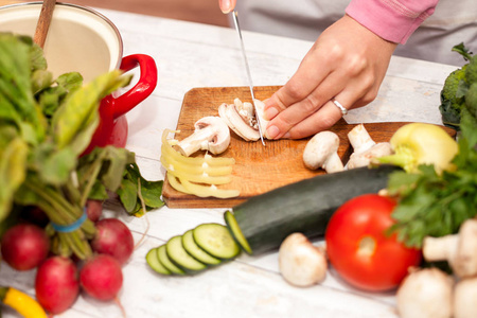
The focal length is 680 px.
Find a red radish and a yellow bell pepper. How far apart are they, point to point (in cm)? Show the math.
Red radish: pixel (57, 284), depth ≈ 49.5 cm
Yellow bell pepper: pixel (422, 147), depth ≈ 52.8 cm
Gap across the image ≈ 29.3 cm
Depth gap = 52.8 − 49.5 = 3.3 cm
Straight-line distance = √(gap across the image² + depth gap²) = √(29.3² + 3.3²) = 29.5 cm
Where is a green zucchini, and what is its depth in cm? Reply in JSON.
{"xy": [300, 208], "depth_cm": 53.8}
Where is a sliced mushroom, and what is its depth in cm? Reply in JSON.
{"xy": [207, 137], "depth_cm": 61.4}
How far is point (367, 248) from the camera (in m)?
0.503
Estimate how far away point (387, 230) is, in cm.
48.6
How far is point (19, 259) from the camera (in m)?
0.483
